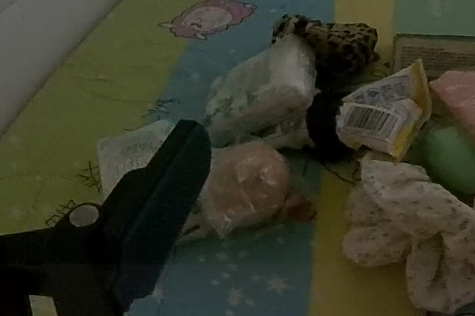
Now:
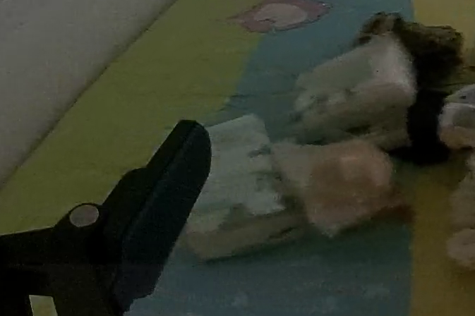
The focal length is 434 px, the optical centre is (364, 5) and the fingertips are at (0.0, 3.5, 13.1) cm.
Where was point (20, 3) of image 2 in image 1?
out of view
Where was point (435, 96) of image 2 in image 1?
[336, 97]
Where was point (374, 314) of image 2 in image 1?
[276, 308]
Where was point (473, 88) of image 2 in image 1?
[370, 88]
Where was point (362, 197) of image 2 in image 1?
[251, 198]
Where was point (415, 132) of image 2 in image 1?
[315, 133]
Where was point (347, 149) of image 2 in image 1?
[247, 151]
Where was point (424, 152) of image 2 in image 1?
[328, 152]
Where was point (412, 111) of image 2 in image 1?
[310, 113]
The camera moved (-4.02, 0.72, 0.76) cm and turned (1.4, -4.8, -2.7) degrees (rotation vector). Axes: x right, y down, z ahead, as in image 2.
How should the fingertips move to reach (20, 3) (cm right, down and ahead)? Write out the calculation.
Match in image 1: out of view, so can't triangulate
Depth by eye ~ 22.3 cm
Right of the camera ~ -23.0 cm
Down from the camera ~ -0.1 cm
Offset = (right, down, depth) - fingertips = (-23.0, -0.1, 22.3) - (0.0, 3.5, 13.1) = (-23.0, -3.6, 9.2) cm
Would the fingertips close on that exact spot? no
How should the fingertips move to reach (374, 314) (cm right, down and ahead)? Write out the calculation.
Match in image 1: (276, 308)
Lens distortion: too large to triangulate
Depth by eye ~ 15.9 cm
Right of the camera ~ 0.5 cm
Down from the camera ~ 13.9 cm
Offset = (right, down, depth) - fingertips = (0.5, 13.9, 15.9) - (0.0, 3.5, 13.1) = (0.5, 10.4, 2.8) cm
Would the fingertips close on that exact spot? no
